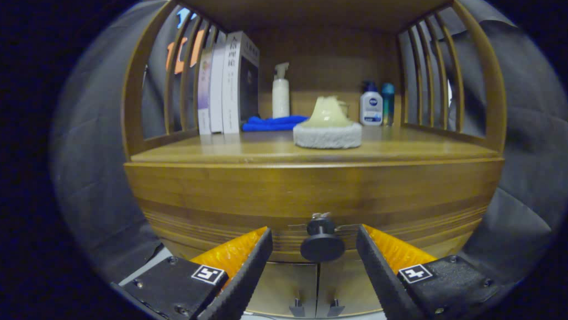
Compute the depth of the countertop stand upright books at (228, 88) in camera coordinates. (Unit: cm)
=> The distance from the camera to the countertop stand upright books at (228, 88) comes out to 34.9 centimetres.
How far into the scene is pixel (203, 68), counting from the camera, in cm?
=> The camera is separated from pixel (203, 68) by 34.1 centimetres.
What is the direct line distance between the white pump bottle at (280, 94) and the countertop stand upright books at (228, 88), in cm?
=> Straight-line distance, the white pump bottle at (280, 94) to the countertop stand upright books at (228, 88): 14.5 centimetres.
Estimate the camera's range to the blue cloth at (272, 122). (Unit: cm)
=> The range from the camera to the blue cloth at (272, 122) is 35.6 centimetres.
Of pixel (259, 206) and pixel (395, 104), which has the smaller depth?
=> Between pixel (259, 206) and pixel (395, 104), the lens is nearest to pixel (259, 206).
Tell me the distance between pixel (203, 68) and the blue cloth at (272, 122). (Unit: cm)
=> The direct distance between pixel (203, 68) and the blue cloth at (272, 122) works out to 24.4 centimetres.
